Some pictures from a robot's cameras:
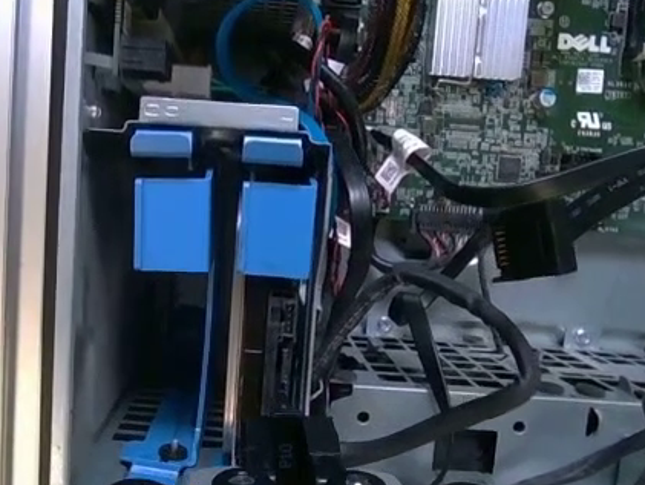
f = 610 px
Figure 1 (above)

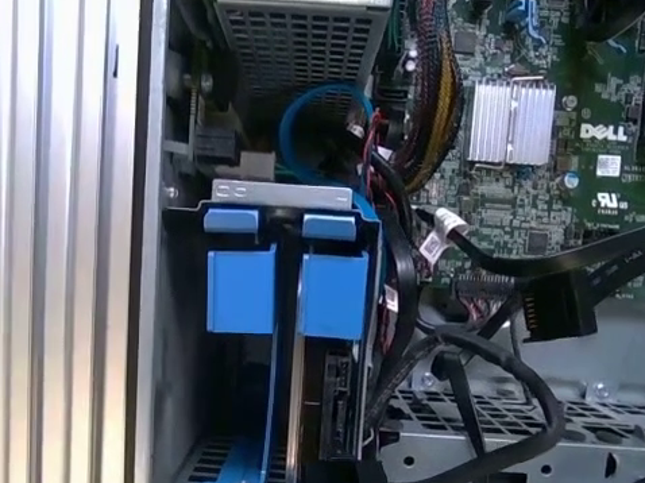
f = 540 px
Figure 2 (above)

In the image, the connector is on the right.
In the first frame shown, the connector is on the right.
